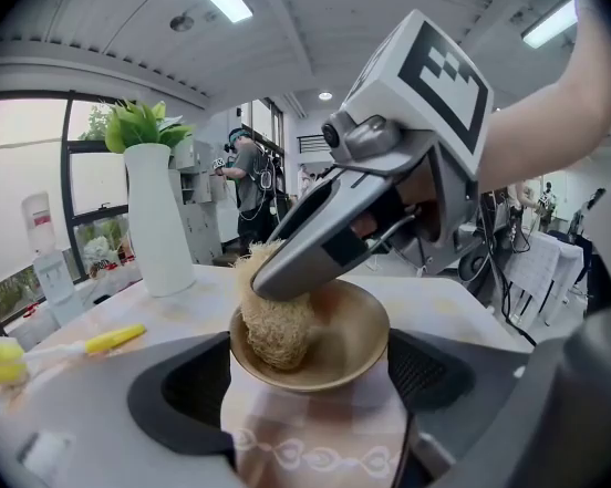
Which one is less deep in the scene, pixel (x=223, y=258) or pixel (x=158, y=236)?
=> Pixel (x=158, y=236)
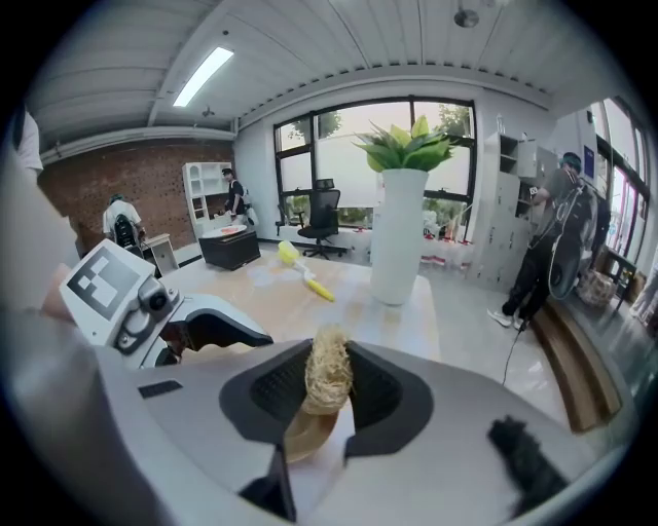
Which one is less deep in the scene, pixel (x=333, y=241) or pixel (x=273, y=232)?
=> Pixel (x=333, y=241)
